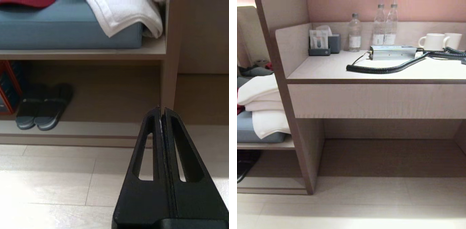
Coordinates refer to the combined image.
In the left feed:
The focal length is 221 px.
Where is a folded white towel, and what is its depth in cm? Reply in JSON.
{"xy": [124, 16], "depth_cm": 56.2}
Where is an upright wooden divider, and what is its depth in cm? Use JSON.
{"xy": [169, 61], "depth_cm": 62.4}
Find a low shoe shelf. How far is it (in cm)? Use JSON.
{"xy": [87, 130], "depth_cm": 89.5}
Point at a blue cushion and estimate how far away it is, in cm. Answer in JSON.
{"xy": [26, 30], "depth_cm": 60.2}
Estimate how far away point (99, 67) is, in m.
1.182
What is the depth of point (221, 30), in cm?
107.5
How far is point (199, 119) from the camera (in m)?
1.015
